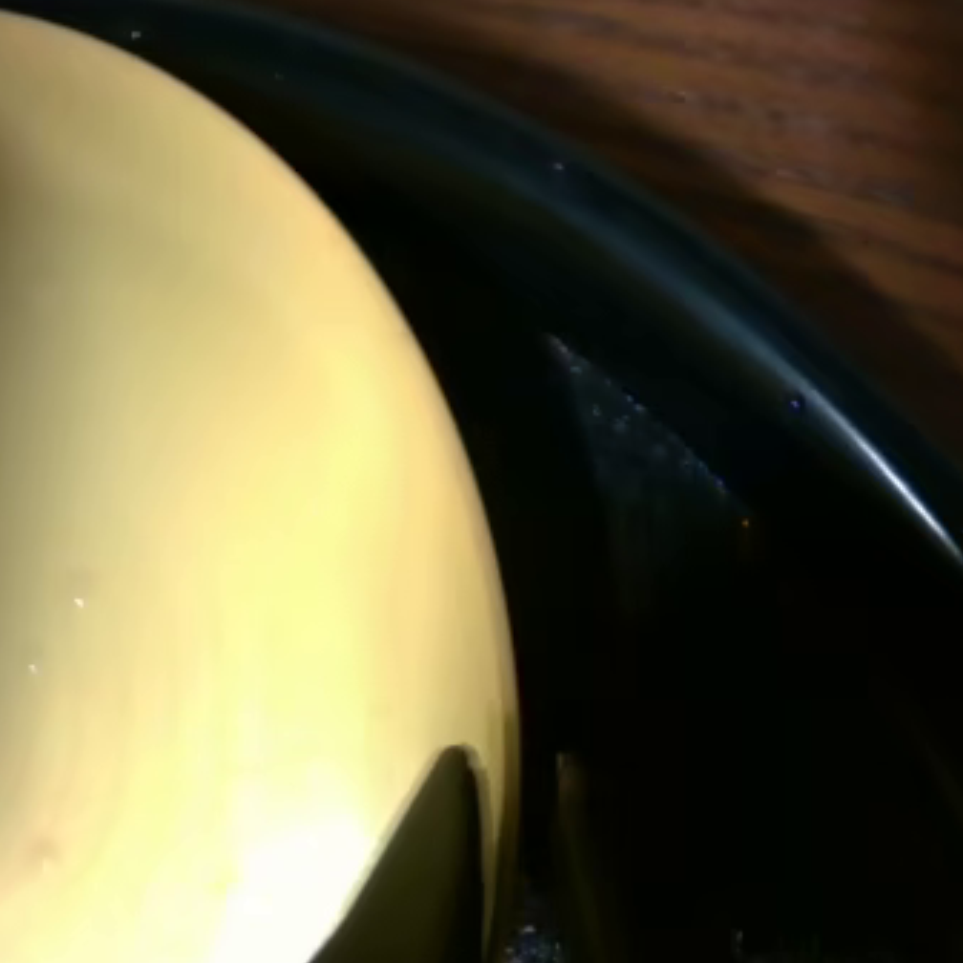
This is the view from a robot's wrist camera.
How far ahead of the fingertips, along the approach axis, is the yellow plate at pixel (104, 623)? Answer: 1.4 in
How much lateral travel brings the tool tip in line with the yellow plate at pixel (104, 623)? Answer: Left by 2.1 in
